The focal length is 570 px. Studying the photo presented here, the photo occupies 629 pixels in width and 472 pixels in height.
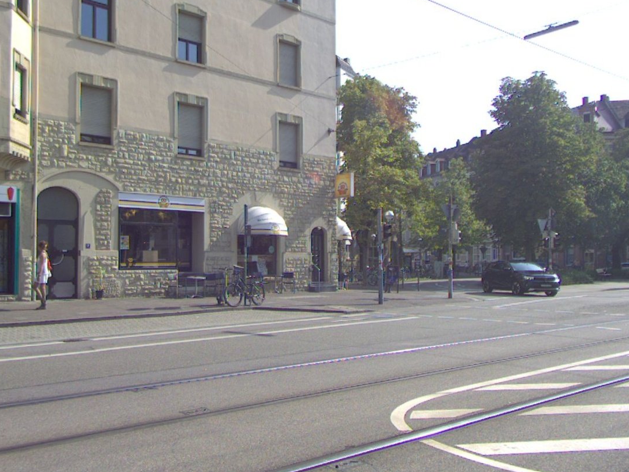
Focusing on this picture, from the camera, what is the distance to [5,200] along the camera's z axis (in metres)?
16.6

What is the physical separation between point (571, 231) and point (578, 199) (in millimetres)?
2841

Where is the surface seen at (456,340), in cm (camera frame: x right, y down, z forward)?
(245, 178, 1055)

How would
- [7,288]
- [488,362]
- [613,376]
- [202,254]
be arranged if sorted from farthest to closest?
[202,254] → [7,288] → [488,362] → [613,376]

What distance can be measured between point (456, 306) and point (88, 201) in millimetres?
12690

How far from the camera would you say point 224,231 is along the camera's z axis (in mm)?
22551

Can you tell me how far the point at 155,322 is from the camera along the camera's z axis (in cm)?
1415

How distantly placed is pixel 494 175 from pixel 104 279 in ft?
94.3

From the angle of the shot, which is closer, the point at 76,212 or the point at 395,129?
the point at 76,212

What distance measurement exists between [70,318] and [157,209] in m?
10.2

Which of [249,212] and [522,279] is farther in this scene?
[522,279]

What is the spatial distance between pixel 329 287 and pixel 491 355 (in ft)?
56.0

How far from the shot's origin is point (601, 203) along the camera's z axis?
42.4 meters

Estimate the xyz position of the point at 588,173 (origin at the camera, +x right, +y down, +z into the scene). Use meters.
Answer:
(18.18, -4.02, 41.68)

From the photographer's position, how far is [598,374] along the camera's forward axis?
307 inches

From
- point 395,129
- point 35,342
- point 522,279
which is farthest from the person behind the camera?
point 395,129

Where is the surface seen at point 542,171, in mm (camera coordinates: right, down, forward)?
(14013, -3827, 38355)

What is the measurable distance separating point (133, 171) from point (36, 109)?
3.84 m

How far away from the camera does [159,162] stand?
20.6 meters

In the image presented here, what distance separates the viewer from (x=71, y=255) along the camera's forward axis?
59.8 feet

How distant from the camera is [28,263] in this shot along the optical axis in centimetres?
1702

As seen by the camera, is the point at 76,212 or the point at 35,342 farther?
the point at 76,212

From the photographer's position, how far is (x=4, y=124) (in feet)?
51.8
